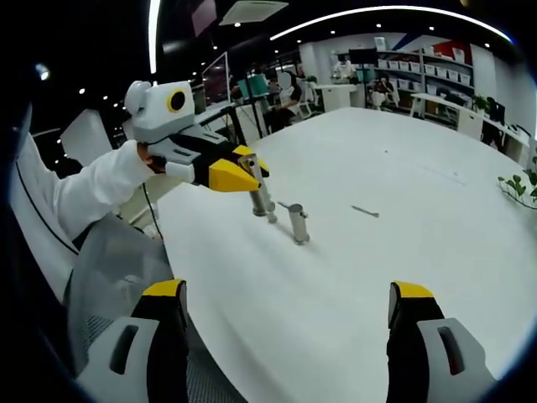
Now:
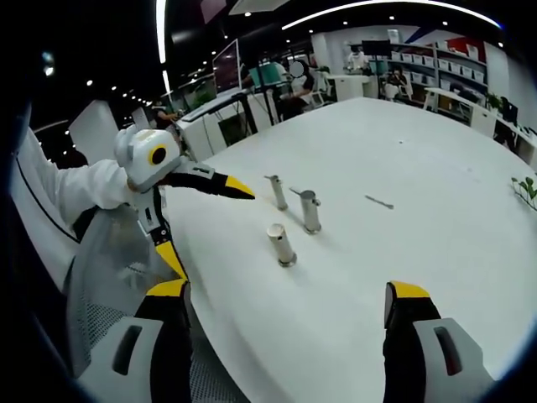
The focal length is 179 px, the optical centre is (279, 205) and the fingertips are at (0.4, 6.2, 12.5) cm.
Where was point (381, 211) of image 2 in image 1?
[368, 220]
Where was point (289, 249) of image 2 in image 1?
[280, 260]
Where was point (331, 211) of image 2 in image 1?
[319, 222]
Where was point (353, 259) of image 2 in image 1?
[342, 267]
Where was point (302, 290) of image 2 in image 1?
[295, 298]
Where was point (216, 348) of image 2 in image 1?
[214, 353]
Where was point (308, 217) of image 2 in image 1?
[297, 229]
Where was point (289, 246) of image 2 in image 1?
[281, 256]
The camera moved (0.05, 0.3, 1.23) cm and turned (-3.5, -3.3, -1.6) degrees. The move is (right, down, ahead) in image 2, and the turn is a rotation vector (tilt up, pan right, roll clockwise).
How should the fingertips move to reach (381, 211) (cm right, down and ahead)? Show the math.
Same point in image 1: (368, 220)
Lens distortion: too large to triangulate
Depth by eye ≈ 24.8 cm
Right of the camera ≈ 16.1 cm
Down from the camera ≈ 0.9 cm
Offset = (right, down, depth) − fingertips = (16.1, 0.9, 24.8) − (0.4, 6.2, 12.5) = (15.7, -5.3, 12.3) cm
Between the fingers? no
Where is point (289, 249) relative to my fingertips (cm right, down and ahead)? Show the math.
Same point in image 1: (280, 260)
Lens distortion: small
Corrected for the turn = (280, 260) rotated by (3.5, 3.3, 1.6) degrees = (289, 248)
Shift in y = 248 − 249 = -1 px, too small to triangulate
Depth by eye ≈ 20.9 cm
Right of the camera = (x − centre x) × depth ÷ focal length = (289 − 279) × 20.9 ÷ 179 = 1.2 cm
Down from the camera = (y − centre y) × depth ÷ focal length = (249 − 205) × 20.9 ÷ 179 = 5.1 cm
Offset = (right, down, depth) − fingertips = (1.2, 5.1, 20.9) − (0.4, 6.2, 12.5) = (0.8, -1.1, 8.4) cm
Between the fingers? no
